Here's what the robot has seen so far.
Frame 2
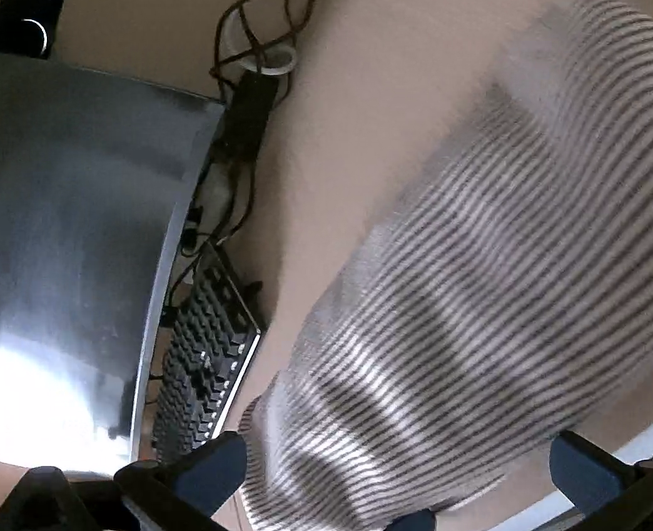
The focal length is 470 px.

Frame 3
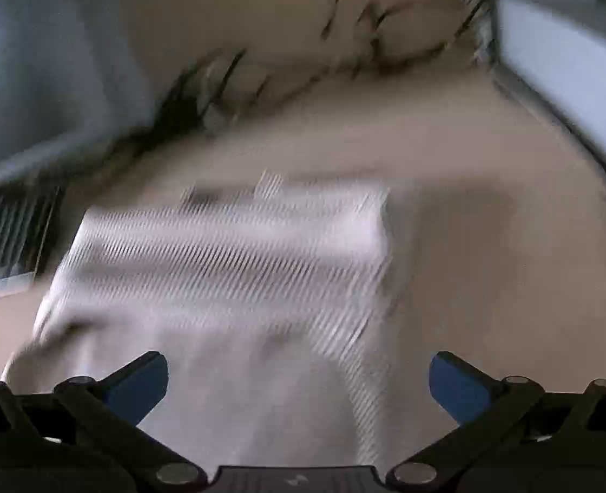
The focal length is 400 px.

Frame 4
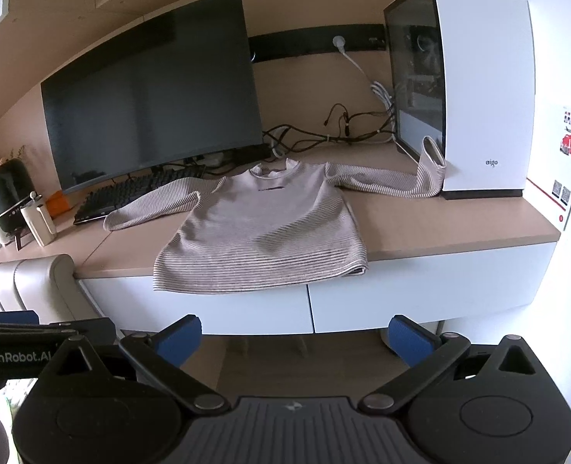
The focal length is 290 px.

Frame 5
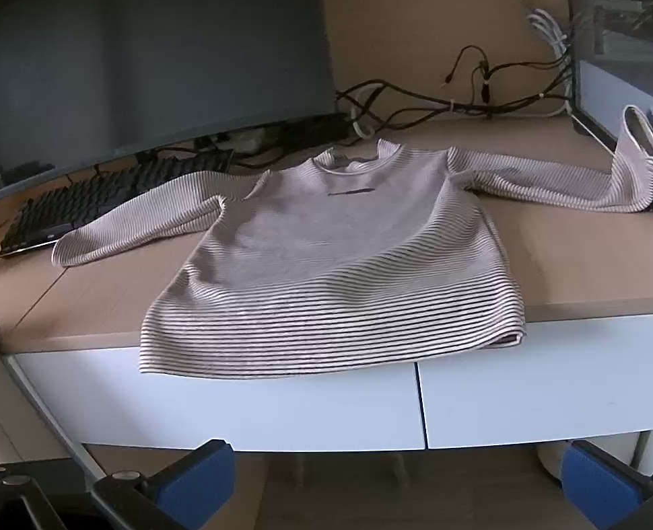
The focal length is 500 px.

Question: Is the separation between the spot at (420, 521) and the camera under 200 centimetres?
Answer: yes

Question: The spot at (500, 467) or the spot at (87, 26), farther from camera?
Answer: the spot at (500, 467)

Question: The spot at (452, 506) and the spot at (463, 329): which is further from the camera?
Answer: the spot at (452, 506)

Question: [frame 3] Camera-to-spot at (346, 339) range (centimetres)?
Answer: 20.3 centimetres

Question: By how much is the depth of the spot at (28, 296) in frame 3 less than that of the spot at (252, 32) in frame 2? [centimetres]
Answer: 15.2 centimetres

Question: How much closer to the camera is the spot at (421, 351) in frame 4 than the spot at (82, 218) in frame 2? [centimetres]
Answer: 32.5 centimetres

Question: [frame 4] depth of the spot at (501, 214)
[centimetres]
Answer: 41.2 centimetres

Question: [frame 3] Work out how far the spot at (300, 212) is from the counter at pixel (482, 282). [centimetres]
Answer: 14.2 centimetres

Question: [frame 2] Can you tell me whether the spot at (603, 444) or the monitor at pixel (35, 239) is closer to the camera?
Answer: the spot at (603, 444)

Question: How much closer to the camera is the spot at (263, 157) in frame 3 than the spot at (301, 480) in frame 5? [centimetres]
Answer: 75.3 centimetres

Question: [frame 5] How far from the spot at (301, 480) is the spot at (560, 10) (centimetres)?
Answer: 115.4 centimetres

